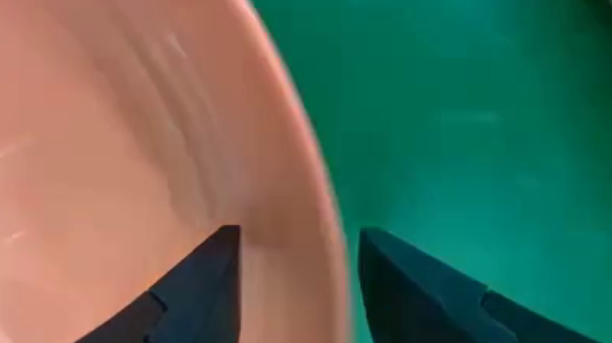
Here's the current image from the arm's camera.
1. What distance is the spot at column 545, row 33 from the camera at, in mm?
99 millimetres.
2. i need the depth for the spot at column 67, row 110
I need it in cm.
Looks like 10.8 centimetres.
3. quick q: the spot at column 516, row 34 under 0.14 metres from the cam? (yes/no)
yes
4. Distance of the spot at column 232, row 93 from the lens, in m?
Looks like 0.097 metres.
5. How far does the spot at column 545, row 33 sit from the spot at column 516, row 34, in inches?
roughly 0.2 inches
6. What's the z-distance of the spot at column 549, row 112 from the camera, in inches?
The spot at column 549, row 112 sits about 4.1 inches away.
